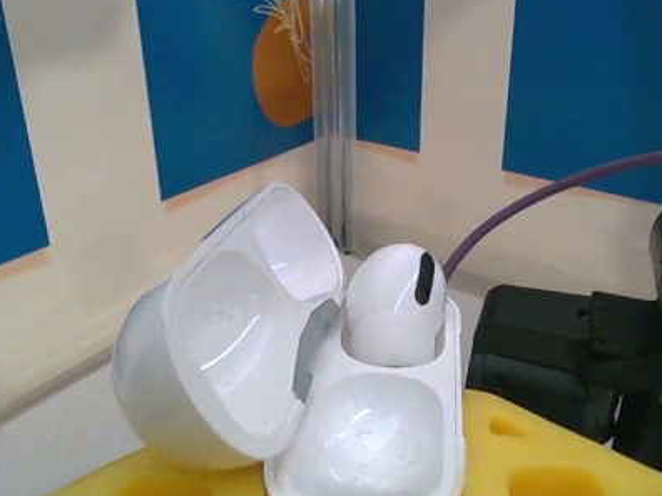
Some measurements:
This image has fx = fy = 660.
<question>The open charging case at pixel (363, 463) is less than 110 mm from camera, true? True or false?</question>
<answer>True.</answer>
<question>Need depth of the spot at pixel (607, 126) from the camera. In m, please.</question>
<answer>0.66 m.</answer>
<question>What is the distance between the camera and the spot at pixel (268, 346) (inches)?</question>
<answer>3 in.</answer>
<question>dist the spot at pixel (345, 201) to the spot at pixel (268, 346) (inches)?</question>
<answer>33 in.</answer>
